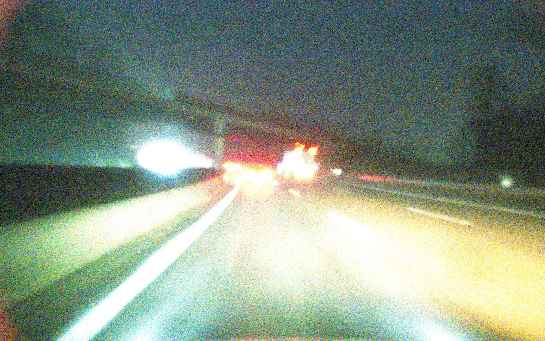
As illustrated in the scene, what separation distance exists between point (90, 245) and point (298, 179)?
2354 inches

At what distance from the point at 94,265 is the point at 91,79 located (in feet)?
107

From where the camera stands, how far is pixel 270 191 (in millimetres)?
35579

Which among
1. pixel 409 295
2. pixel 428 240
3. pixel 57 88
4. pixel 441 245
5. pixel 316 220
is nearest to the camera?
pixel 409 295

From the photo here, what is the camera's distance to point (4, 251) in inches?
204

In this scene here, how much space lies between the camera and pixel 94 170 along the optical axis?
1178cm

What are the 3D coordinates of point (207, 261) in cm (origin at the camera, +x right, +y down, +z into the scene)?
(-114, 148, 757)

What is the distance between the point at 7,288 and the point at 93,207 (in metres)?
3.11

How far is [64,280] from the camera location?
6331 mm

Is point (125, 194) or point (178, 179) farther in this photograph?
point (178, 179)

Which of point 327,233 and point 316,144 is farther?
point 316,144

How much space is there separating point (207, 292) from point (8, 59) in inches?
1206

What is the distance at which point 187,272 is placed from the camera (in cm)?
687

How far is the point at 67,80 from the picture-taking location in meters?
34.6

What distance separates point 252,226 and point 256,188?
74.9ft

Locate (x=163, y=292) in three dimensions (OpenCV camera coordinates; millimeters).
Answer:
(-1446, 1511, 5836)

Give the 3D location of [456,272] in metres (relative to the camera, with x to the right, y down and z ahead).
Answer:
(2.73, 1.52, 6.96)

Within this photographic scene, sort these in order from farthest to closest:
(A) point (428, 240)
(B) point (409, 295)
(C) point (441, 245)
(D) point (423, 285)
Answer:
(A) point (428, 240) → (C) point (441, 245) → (D) point (423, 285) → (B) point (409, 295)

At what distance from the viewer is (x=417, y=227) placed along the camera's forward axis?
12.6 meters

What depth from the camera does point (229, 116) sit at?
56151mm

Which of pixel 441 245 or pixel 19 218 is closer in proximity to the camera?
pixel 19 218

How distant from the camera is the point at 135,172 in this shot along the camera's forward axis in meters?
16.3

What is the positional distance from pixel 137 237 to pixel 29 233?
4.21 m
